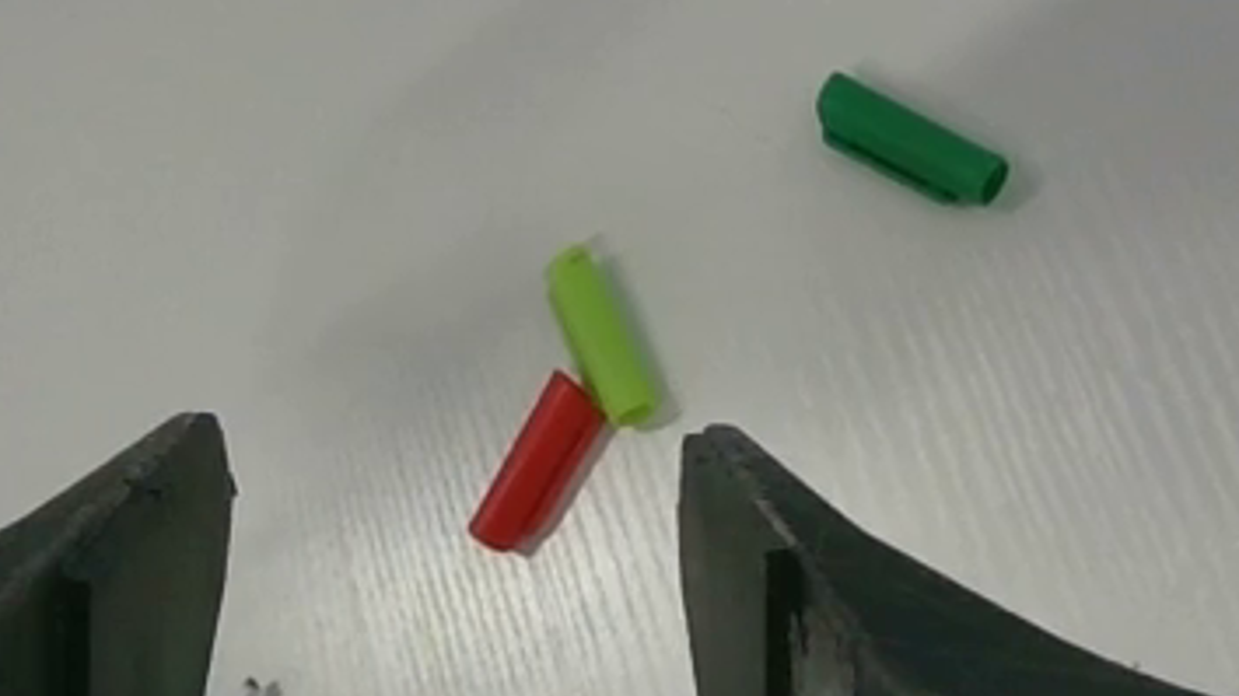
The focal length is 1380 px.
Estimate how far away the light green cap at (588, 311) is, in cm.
32.1
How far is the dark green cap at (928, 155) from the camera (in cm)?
28.7
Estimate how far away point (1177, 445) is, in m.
0.244
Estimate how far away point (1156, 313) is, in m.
0.253
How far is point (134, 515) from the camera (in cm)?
11.8
